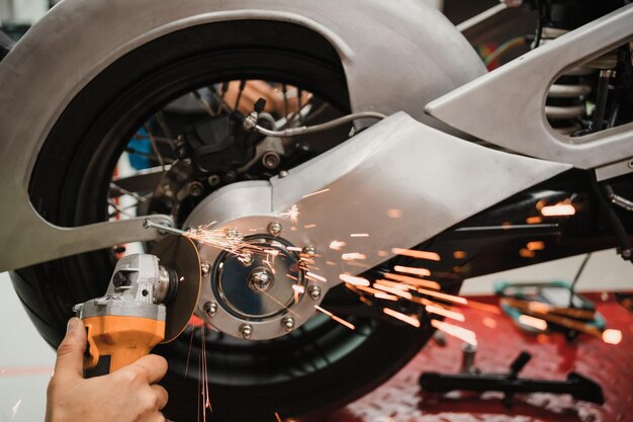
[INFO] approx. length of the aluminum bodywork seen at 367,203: 44.9 centimetres
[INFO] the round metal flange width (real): 18.9 centimetres
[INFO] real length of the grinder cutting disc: 11.7 centimetres
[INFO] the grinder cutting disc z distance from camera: 101.7 centimetres
